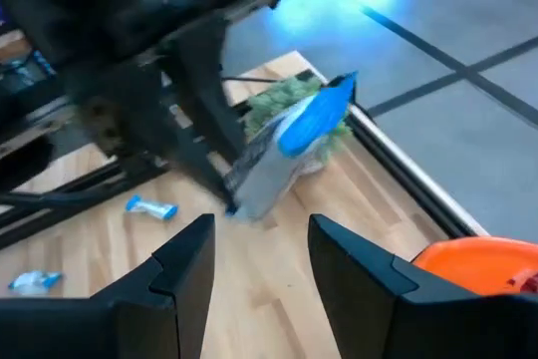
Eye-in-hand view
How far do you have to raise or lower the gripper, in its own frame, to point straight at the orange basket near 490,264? It's 11.7 centimeters down in the gripper's frame.
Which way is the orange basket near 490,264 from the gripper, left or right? From what I can see, right.
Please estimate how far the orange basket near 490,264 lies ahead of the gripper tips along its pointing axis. The orange basket near 490,264 is 14.6 centimeters ahead.
